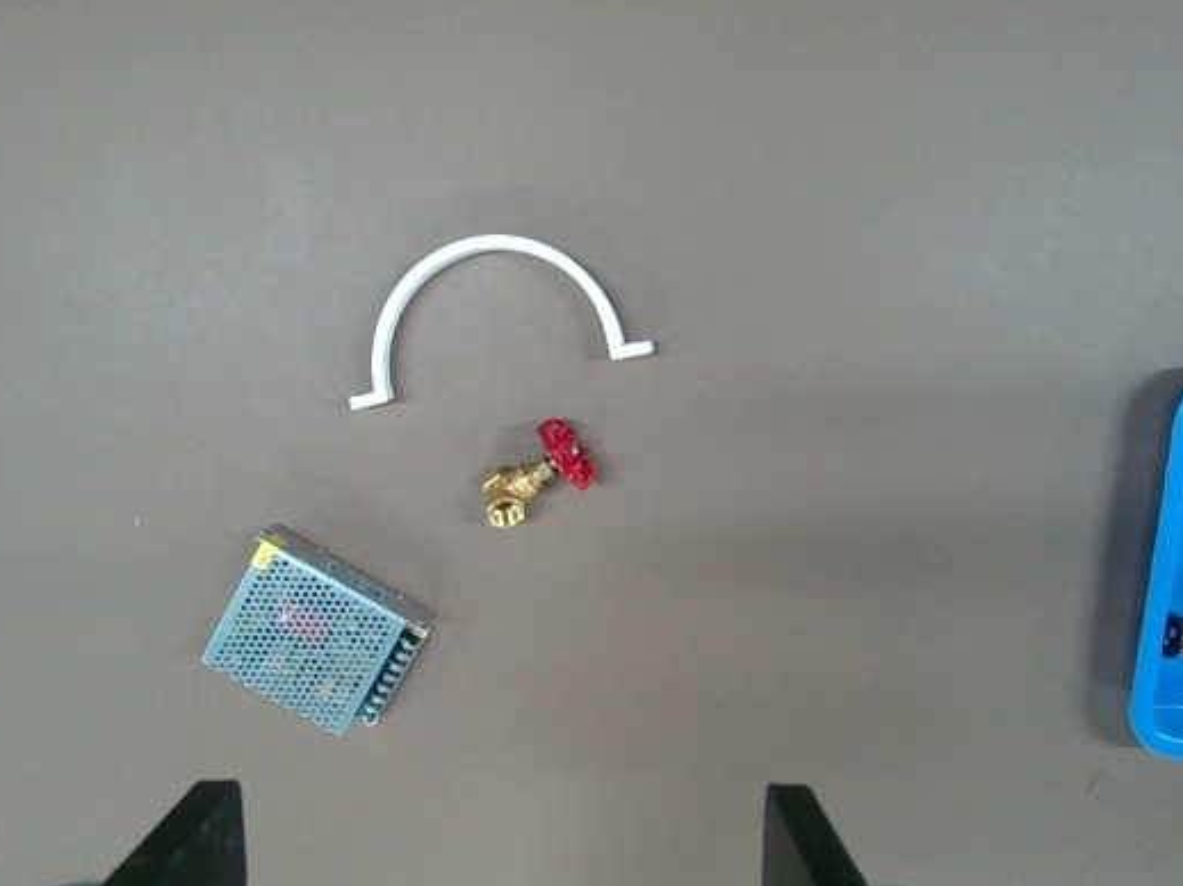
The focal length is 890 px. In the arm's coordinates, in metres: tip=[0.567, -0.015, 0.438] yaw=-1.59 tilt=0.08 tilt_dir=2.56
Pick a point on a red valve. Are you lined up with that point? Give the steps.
Red valve: pixel (568, 456)
Going straight down, the gripper lands at: (571, 490)
Error right in the picture ≈ 0.000 m
Error up in the picture ≈ 0.028 m
Picture right, in the arm's axes = (cos(yaw), sin(yaw)) = (cos(-1.59), sin(-1.59)) = (-0.019, -1.000)
Picture up, in the arm's axes = (-sin(yaw), cos(yaw)) = (1.000, -0.019)
Move = error right × picture right + error up × picture up = 0.000 × (-0.019, -1.000) + 0.028 × (1.000, -0.019) = (0.028, -0.001) m
Goal = tip + move = (0.567, -0.015) + (0.028, -0.001) = (0.595, -0.016) m
Length of the move = √(0.028² + (-0.001)²) = 0.028 m
Lined up (within 0.02 m)? 0.028 ≥ 0.02, so no
